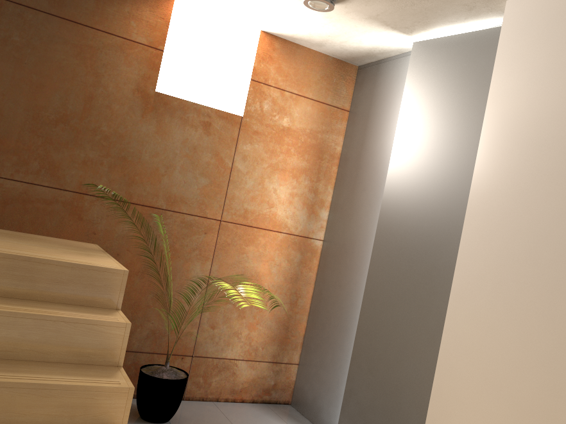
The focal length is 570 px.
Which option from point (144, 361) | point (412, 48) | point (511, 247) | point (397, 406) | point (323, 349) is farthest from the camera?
point (323, 349)

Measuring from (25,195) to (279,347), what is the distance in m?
1.96

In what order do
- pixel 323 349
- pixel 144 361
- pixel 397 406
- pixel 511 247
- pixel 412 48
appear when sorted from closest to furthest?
pixel 511 247 < pixel 397 406 < pixel 412 48 < pixel 144 361 < pixel 323 349

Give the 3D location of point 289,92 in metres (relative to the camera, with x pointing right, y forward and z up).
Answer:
(0.05, 3.96, 0.83)

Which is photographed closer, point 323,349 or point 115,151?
point 115,151

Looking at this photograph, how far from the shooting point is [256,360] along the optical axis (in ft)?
13.1

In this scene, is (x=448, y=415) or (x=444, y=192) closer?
(x=448, y=415)

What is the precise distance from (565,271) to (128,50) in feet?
8.86

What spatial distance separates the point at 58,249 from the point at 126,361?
1.07 metres

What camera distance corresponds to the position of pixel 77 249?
3.01m

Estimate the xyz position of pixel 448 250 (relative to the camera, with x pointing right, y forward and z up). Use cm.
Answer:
(86, 294, -20)

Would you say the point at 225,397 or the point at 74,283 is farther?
the point at 225,397

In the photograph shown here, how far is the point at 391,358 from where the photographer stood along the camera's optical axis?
10.2 ft

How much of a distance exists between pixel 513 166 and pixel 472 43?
94 cm

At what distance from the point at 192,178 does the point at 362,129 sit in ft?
4.02

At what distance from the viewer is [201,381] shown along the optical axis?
3.82m

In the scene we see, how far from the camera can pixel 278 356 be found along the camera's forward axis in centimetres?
407

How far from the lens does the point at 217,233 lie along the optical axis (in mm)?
3803

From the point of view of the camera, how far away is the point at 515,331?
2.26 m

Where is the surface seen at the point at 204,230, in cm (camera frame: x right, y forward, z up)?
(-52, 376, -12)

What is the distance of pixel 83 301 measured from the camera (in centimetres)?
250

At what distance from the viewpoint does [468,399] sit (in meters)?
2.41

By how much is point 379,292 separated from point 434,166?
78 centimetres
